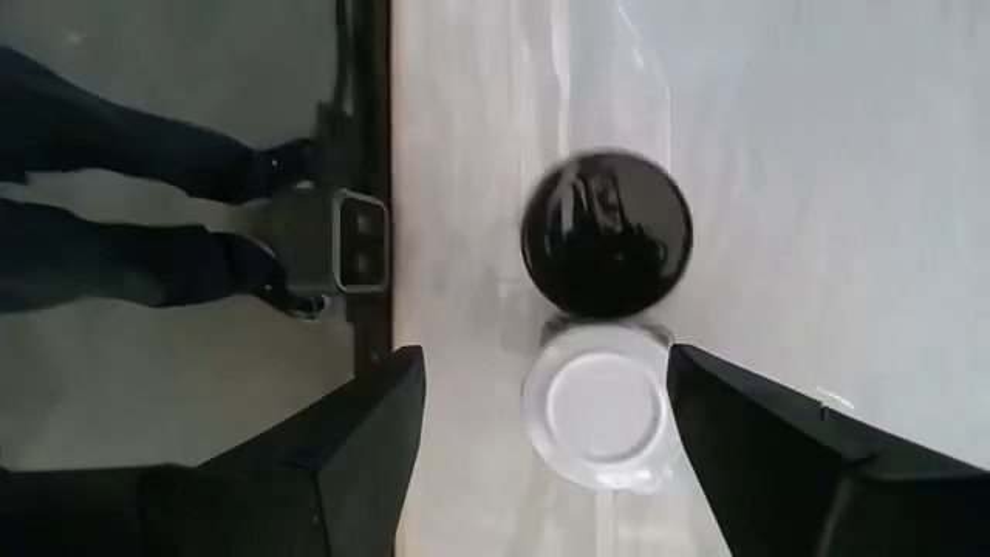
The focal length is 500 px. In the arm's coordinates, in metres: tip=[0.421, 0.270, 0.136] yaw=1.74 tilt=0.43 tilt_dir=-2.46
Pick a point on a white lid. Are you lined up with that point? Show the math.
White lid: at (596, 407)
Spot straight below the gripper: (566, 350)
Error right in the picture: about 0.009 m
Error up in the picture: about -0.015 m
Picture right, in the arm's axes = (cos(yaw), sin(yaw)) = (cos(1.74), sin(1.74)) = (-0.168, 0.986)
Picture up, in the arm's axes = (-sin(yaw), cos(yaw)) = (-0.986, -0.168)
Move = error right * picture right + error up * picture up = 0.009 * (-0.168, 0.986) + (-0.015) * (-0.986, -0.168) = (0.013, 0.011) m
Goal = tip + move = (0.421, 0.270) + (0.013, 0.011) = (0.434, 0.281) m
Distance to move = sqrt(0.013^2 + 0.011^2) = 0.017 m
Lined up (within 0.02 m)? 0.017 < 0.02, so yes
